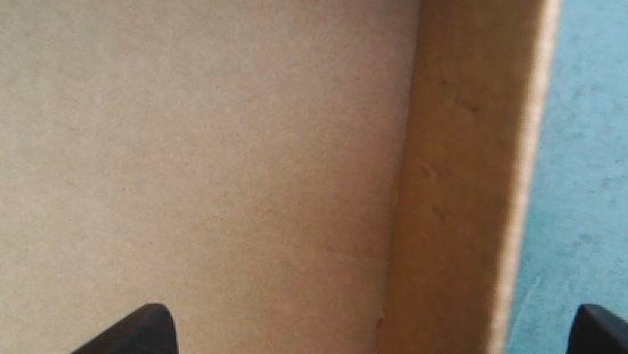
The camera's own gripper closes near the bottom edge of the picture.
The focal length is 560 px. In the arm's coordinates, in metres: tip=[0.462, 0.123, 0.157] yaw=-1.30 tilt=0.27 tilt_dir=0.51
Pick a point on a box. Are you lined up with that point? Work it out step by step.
Box: pixel (277, 147)
Going straight down, the gripper lands at: (380, 271)
Gap right in the picture ≈ -0.035 m
Gap up in the picture ≈ 0.041 m
Picture right, in the arm's axes = (cos(yaw), sin(yaw)) = (cos(-1.30), sin(-1.30)) = (0.267, -0.964)
Picture up, in the arm's axes = (-sin(yaw), cos(yaw)) = (0.964, 0.267)
Move = gap right × picture right + gap up × picture up = -0.035 × (0.267, -0.964) + 0.041 × (0.964, 0.267) = (0.030, 0.045) m
New position = tip + move = (0.462, 0.123) + (0.030, 0.045) = (0.492, 0.168) m
Distance to move = √(0.030² + 0.045²) = 0.054 m
Lined up (within 0.02 m)? 0.054 ≥ 0.02, so no
